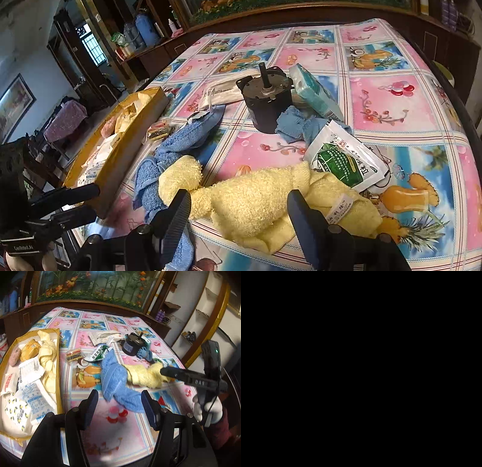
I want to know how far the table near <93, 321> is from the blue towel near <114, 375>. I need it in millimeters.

about 408 mm

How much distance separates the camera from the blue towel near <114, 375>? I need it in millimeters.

about 178 mm

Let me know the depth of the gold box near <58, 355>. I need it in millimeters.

about 161 mm

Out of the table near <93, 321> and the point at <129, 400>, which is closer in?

the point at <129, 400>

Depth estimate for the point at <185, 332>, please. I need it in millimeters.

about 1053 mm

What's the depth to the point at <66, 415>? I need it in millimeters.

about 65 mm

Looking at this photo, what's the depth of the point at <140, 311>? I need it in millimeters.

about 1314 mm

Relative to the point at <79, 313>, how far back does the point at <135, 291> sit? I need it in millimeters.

about 577 mm

